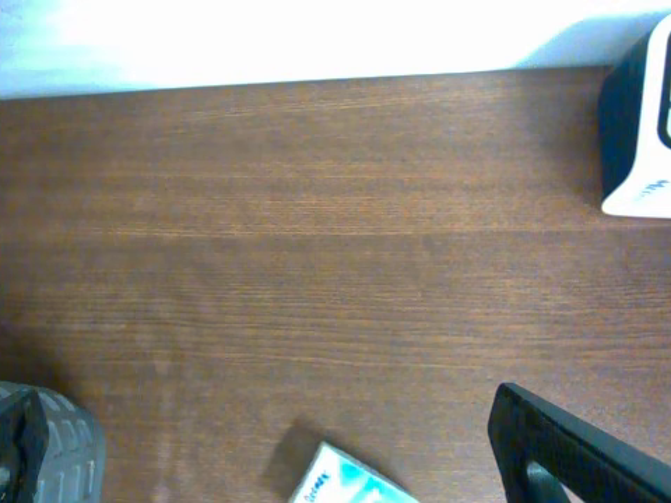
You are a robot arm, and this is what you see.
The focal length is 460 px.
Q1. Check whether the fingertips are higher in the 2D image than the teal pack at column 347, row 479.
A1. yes

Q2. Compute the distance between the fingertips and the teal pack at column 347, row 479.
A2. 23.9cm

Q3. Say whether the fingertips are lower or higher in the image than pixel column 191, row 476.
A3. higher

